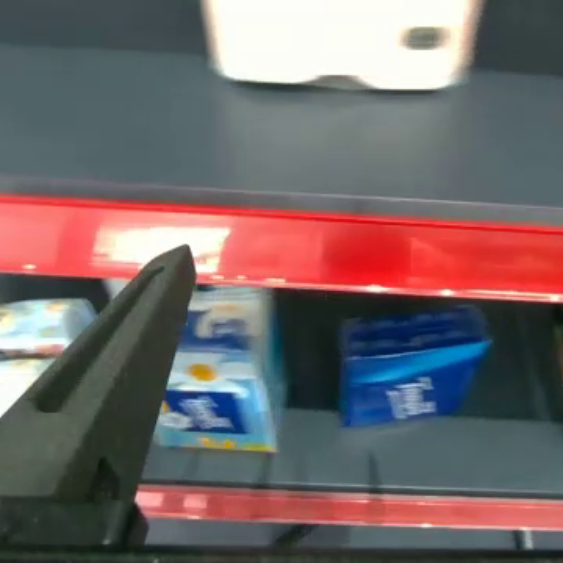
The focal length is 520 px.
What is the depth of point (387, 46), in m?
0.301
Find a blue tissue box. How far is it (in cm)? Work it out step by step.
Pixel: (415, 354)
Opposite edges: (342, 375), (481, 357)
Size in the image = sqrt((481 - 342)^2 + (375 - 357)^2) = 140 px
Real size: about 14.9 cm
Depth = focal length * real size / size in the image = 520 * 14.9 / 140 = 55.3 cm
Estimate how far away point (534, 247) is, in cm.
25.1
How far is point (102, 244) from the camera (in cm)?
25.6
